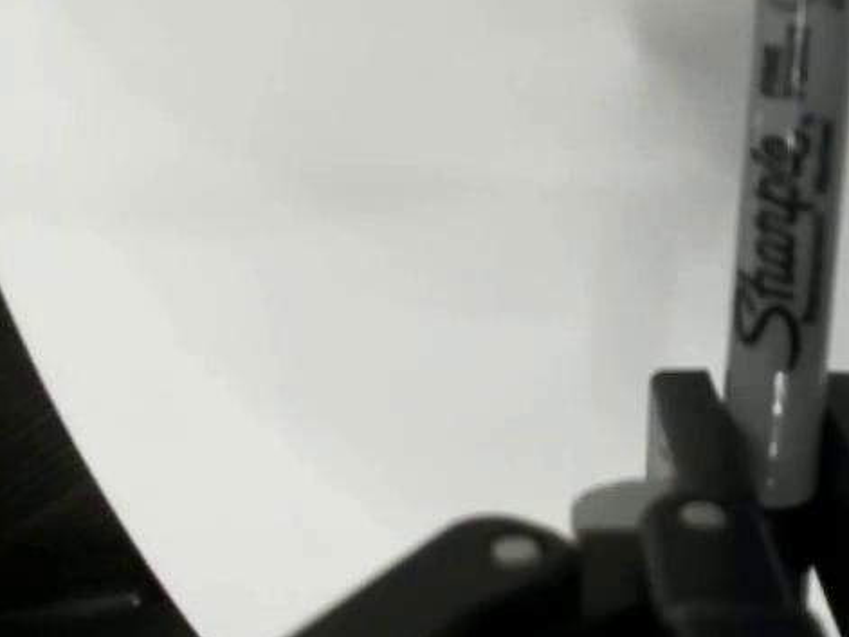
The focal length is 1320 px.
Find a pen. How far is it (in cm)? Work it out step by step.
Location: (801, 96)
Edge pixels: (749, 101), (847, 109)
Size in the image = sqrt((847 - 749)**2 + (109 - 101)**2) = 98 px
Real size ~ 1.1 cm
Depth = focal length * real size / size in the image = 1320 * 1.1 / 98 = 14.8 cm
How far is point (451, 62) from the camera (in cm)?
22.8
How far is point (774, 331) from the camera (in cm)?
15.0
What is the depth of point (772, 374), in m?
0.15
